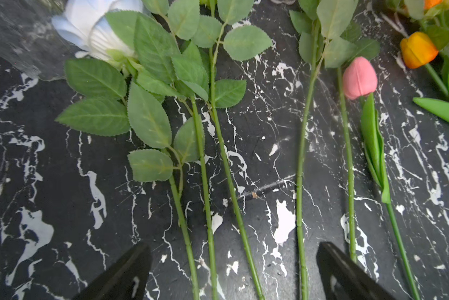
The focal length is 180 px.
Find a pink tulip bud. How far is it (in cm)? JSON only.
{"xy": [360, 77], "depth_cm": 21.1}
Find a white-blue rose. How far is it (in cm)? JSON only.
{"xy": [81, 26], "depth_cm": 15.9}
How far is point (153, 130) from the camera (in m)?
0.176
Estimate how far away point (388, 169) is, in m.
0.225
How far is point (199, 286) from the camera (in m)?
0.170
